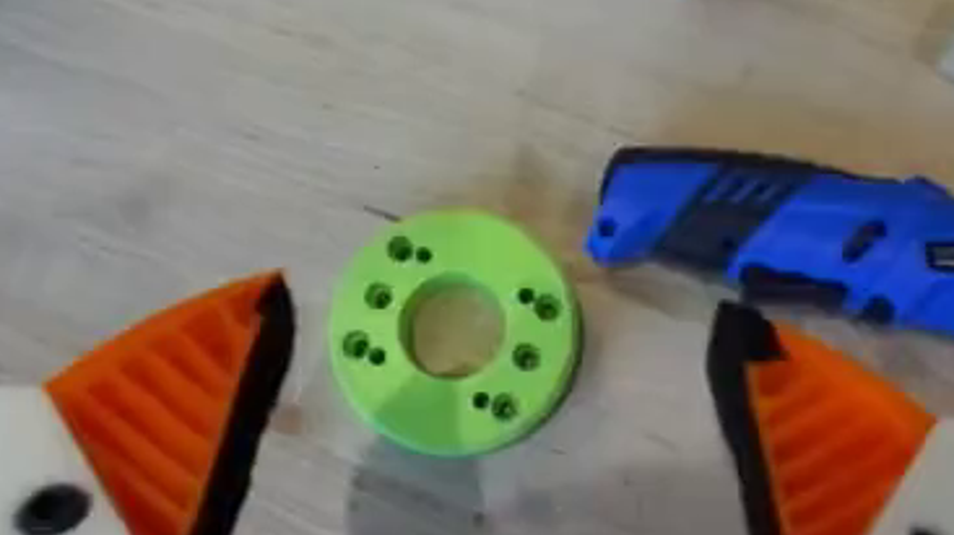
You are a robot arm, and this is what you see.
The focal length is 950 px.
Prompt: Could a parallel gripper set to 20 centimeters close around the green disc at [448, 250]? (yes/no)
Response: yes

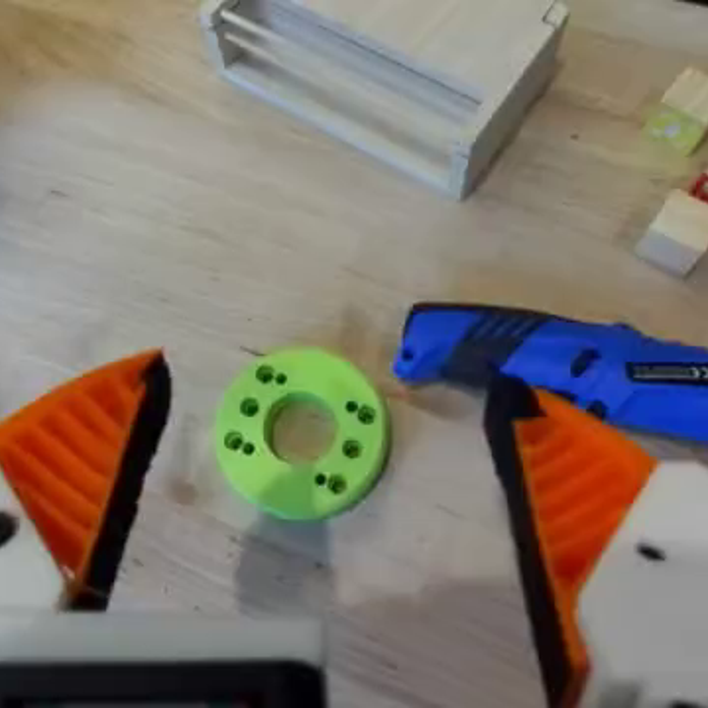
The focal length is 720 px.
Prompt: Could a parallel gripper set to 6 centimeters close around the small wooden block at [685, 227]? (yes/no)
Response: yes

